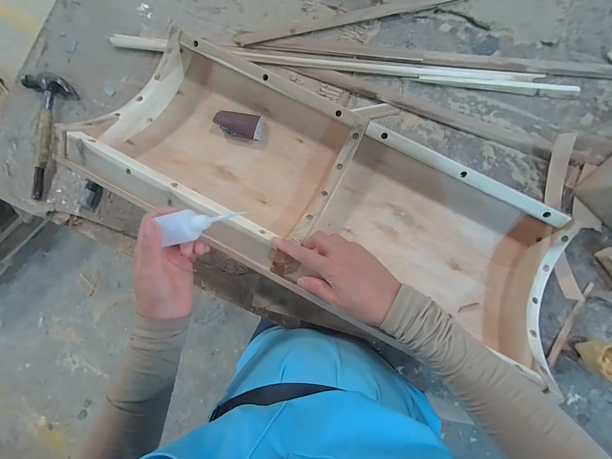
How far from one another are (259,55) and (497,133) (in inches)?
17.99

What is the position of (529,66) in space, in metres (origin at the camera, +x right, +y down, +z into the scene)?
(0.405, -0.295, 0.482)

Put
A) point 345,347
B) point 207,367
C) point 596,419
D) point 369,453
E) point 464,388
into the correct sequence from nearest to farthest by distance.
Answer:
1. point 369,453
2. point 464,388
3. point 345,347
4. point 596,419
5. point 207,367

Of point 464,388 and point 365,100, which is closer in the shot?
point 464,388

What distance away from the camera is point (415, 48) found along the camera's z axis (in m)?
0.50

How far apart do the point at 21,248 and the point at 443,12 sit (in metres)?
1.95

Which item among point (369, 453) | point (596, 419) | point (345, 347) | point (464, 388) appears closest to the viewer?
point (369, 453)

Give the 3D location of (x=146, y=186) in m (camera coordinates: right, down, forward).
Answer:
(-0.208, -0.056, 0.348)

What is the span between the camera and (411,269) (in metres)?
0.43

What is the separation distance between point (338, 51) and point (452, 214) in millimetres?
363

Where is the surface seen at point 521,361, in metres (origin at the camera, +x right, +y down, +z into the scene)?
(0.280, 0.170, 0.346)

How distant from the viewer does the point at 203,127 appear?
1.589 feet

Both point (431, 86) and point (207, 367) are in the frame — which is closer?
point (431, 86)

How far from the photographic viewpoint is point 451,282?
16.83 inches

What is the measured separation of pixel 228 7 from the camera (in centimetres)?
51.8

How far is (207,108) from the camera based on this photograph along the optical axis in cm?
49.4

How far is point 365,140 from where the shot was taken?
45.3cm

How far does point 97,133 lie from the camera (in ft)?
1.28

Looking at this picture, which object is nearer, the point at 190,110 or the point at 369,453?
the point at 369,453

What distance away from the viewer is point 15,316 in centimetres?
130.3

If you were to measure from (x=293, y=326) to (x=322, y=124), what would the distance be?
354 millimetres

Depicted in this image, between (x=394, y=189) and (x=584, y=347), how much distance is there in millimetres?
378

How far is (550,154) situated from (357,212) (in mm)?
339
